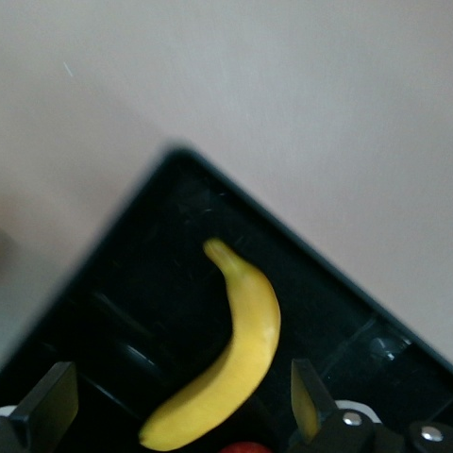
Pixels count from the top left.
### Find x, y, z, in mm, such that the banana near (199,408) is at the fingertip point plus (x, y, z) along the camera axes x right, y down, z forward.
(2, 84, 136)

